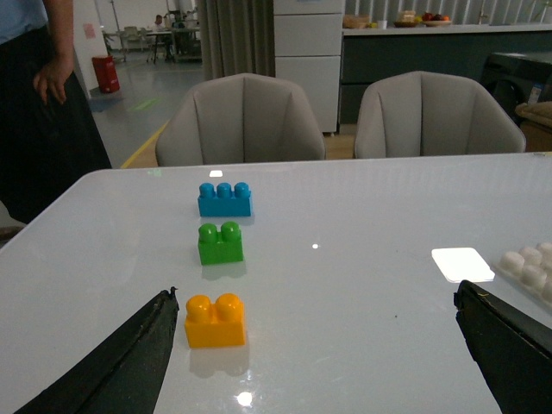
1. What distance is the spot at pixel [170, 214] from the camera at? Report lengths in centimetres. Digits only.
65.7
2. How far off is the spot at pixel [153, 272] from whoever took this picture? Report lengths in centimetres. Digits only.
51.0
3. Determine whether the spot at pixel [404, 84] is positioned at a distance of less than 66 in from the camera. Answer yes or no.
Yes.
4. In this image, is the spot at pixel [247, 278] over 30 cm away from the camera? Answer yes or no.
Yes.
